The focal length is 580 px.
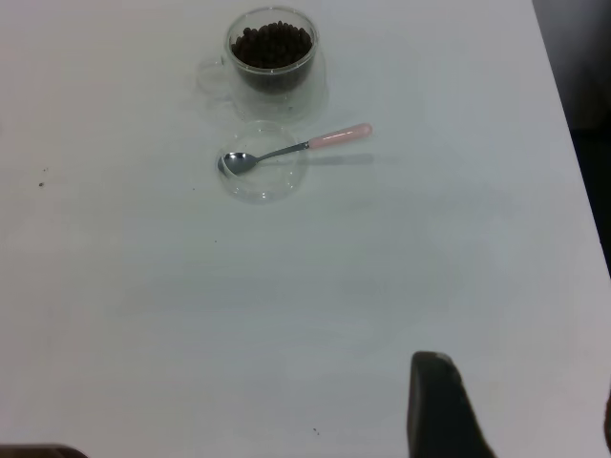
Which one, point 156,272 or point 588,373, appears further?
point 156,272

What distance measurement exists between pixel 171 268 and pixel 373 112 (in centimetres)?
25.6

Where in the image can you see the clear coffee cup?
(272, 57)

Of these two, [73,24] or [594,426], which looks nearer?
[594,426]

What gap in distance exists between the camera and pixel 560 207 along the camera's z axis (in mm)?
530

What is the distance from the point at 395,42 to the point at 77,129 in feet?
1.141

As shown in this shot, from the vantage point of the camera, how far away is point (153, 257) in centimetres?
52.1

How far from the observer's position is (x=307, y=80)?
0.567m

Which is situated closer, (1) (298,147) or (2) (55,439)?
(2) (55,439)

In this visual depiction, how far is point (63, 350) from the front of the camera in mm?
483

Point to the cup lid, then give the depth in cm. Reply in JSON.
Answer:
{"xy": [263, 186], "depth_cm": 55.3}

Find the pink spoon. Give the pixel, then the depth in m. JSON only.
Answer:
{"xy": [297, 147], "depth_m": 0.563}

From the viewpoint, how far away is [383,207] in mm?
538

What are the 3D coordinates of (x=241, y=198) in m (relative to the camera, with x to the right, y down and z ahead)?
(-0.056, -0.033, 0.548)

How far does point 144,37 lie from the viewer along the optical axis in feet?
2.144

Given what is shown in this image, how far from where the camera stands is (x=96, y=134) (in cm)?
59.1

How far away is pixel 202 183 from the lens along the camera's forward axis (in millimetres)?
557

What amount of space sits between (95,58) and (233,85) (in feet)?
0.576

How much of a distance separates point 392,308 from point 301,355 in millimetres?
87

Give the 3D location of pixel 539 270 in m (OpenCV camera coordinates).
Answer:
(0.205, 0.031, 0.501)
